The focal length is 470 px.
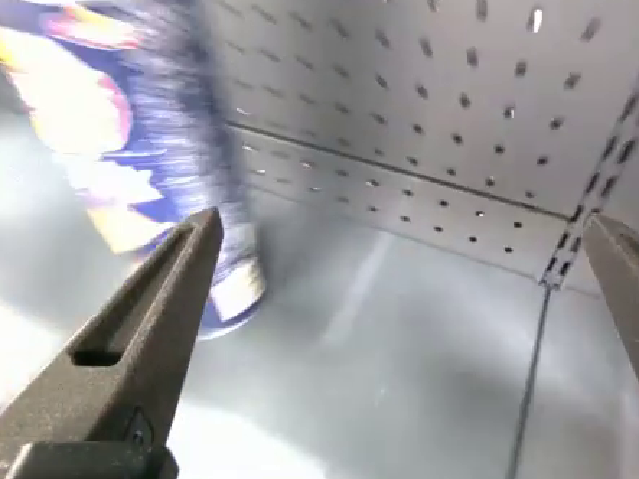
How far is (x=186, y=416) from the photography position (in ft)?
0.866

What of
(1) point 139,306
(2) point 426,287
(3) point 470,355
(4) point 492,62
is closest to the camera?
(1) point 139,306

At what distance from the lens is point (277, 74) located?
0.301 metres

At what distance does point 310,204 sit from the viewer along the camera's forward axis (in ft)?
1.191

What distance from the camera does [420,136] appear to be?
280 mm

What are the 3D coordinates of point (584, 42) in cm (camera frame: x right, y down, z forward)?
(12.1, -9.0, 20.1)

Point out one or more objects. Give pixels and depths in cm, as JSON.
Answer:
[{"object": "blurred blue can", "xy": [130, 139], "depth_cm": 19.5}]

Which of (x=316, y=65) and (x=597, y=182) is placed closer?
(x=597, y=182)

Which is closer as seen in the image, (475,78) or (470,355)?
(475,78)

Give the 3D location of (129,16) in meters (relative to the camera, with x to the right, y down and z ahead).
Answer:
(-0.062, -0.074, 0.163)

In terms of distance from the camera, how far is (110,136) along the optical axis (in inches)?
7.64

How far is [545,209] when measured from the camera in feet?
0.871

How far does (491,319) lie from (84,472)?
10.53 inches

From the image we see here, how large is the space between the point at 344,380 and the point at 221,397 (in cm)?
6.9

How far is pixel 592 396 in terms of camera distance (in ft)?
0.821

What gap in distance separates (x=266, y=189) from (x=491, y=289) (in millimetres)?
188

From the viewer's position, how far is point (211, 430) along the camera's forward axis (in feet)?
0.844

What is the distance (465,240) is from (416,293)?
1.96 inches
